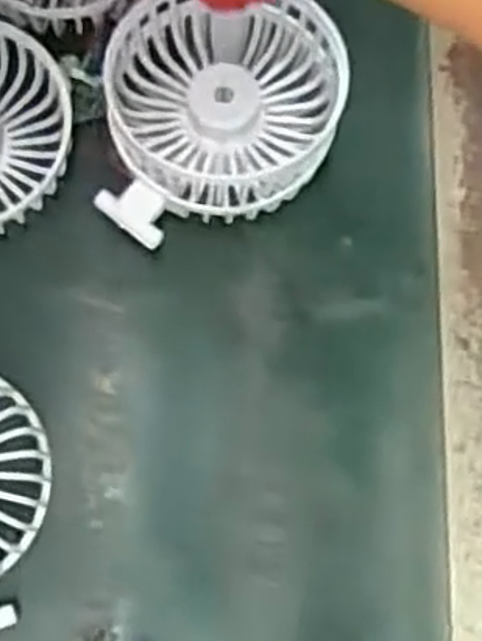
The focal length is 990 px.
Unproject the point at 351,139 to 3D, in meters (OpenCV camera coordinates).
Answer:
(0.046, -0.076, 0.417)

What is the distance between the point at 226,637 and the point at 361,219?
0.17 meters

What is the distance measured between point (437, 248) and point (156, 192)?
0.12 meters

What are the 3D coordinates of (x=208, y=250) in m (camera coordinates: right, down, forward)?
(-0.014, -0.029, 0.402)

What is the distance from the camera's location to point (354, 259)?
0.41 m

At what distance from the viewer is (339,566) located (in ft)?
1.24

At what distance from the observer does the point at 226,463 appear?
386 mm

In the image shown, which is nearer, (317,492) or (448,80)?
(317,492)

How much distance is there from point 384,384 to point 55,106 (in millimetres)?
177

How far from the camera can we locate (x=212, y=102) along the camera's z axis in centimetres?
37.7

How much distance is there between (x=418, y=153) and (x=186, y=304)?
0.12 metres

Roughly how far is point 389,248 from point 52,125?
0.486 ft

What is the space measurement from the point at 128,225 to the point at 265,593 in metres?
0.15

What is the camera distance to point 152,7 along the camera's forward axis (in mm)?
377

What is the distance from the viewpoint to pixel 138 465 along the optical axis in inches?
15.21

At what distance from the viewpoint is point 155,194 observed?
0.38 m

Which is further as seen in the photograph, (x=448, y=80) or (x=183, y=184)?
(x=448, y=80)

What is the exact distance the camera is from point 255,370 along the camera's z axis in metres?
0.40

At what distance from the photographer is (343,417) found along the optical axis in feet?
1.28

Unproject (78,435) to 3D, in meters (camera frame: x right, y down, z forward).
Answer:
(-0.064, 0.046, 0.387)

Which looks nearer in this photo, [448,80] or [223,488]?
[223,488]
